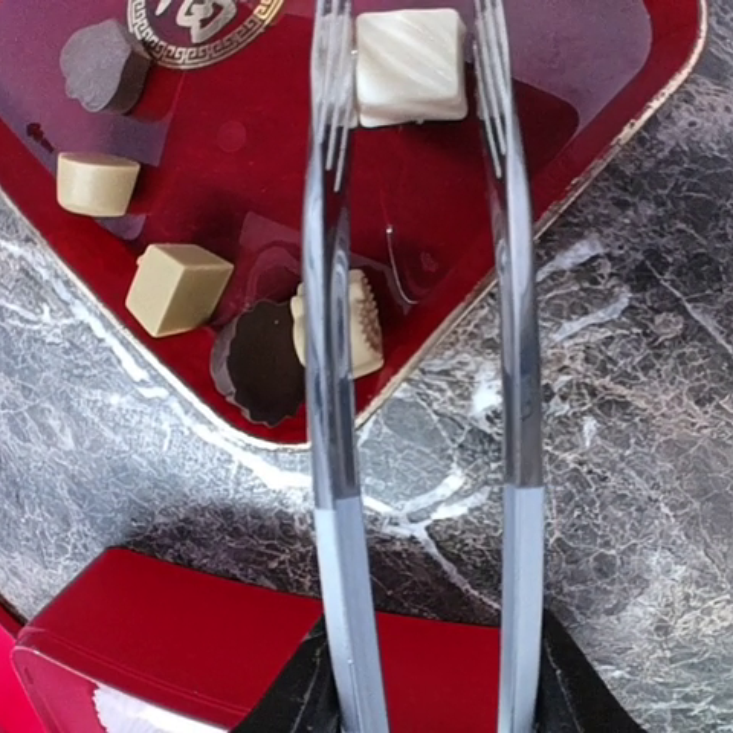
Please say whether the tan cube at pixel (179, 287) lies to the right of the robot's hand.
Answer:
no
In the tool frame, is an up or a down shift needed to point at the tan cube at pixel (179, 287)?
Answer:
In the end effector's frame, pointing straight at the tan cube at pixel (179, 287) requires the gripper to move up.
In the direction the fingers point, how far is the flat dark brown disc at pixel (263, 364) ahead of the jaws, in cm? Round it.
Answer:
Around 5 centimetres forward.
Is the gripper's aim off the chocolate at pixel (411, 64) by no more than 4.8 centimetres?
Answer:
no
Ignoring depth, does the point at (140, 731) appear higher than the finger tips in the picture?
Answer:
No.
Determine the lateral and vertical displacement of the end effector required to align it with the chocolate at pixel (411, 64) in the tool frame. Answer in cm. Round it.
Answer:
The in-plane displacement from the gripper axis to the chocolate at pixel (411, 64) amounts to 1 centimetre left and 10 centimetres up.
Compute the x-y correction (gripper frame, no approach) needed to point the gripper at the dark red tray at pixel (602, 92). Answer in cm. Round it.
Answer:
It's 4 centimetres right and 10 centimetres up in the gripper's frame.
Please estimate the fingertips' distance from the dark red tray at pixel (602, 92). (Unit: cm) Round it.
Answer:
Roughly 13 centimetres.
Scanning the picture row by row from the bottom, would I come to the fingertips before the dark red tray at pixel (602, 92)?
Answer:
Yes.
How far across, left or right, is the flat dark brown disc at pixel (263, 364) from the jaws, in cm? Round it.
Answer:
About 4 centimetres left.
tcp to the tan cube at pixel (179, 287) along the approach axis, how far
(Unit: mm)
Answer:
I'd say 49 millimetres.
